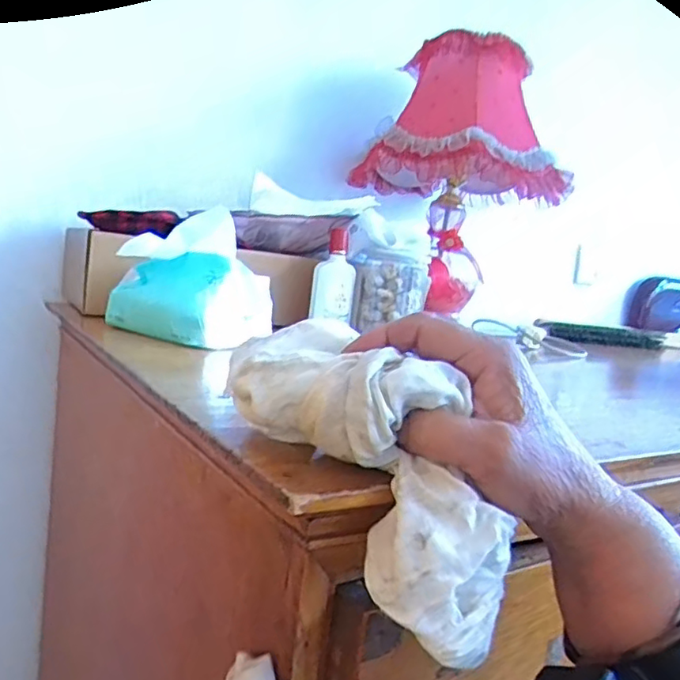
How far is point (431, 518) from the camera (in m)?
0.245
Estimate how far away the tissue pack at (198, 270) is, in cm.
61.1
